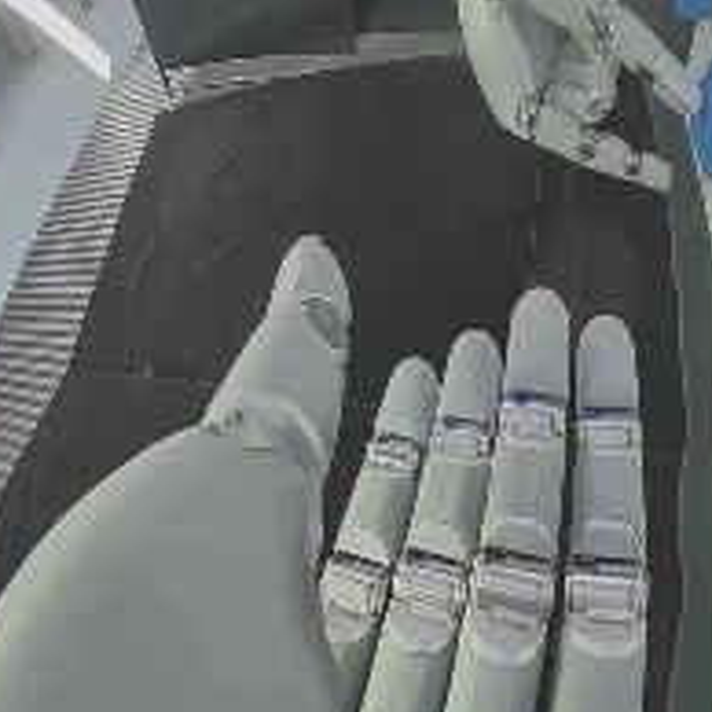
closer to camera (the spot at pixel (x=144, y=133) vs the spot at pixel (x=361, y=273)) = spot at pixel (x=361, y=273)
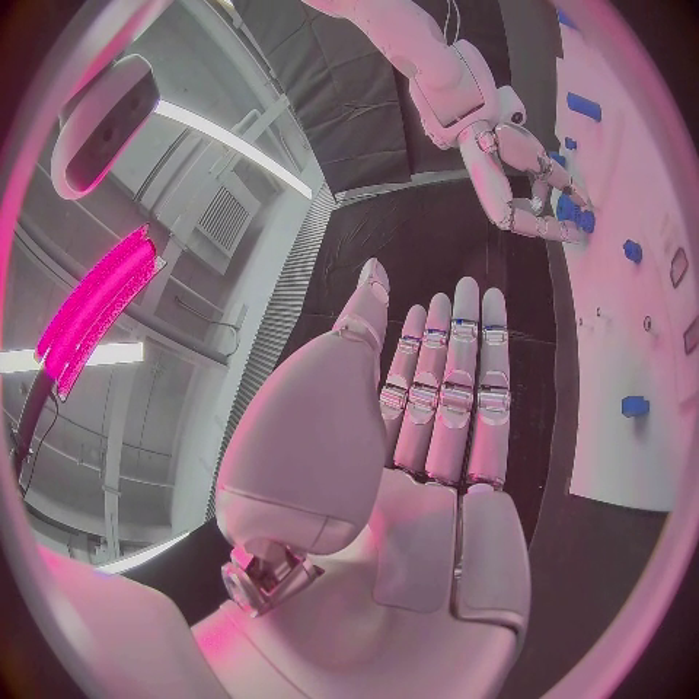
closer to camera (the spot at pixel (x=243, y=303) vs the spot at pixel (x=280, y=325)) = spot at pixel (x=280, y=325)
